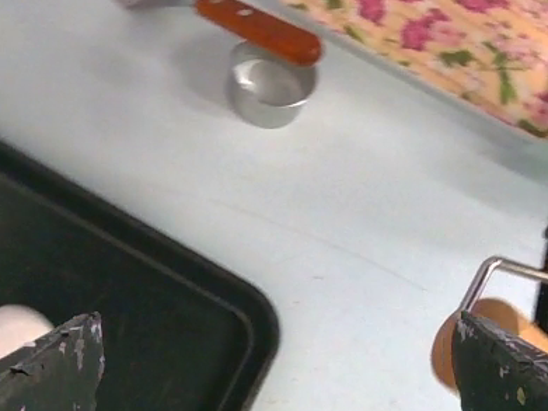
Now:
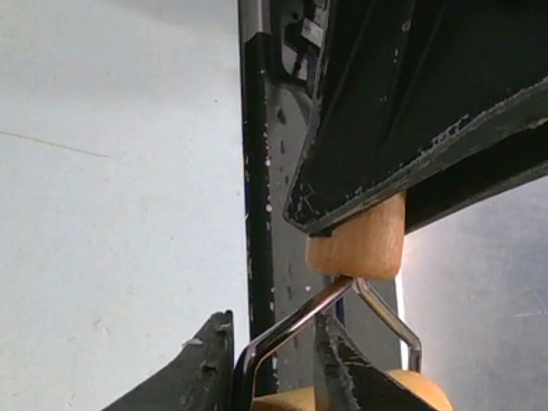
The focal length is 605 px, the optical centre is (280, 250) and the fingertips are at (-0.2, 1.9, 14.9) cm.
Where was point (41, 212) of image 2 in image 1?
[376, 315]
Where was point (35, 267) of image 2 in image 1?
[363, 350]
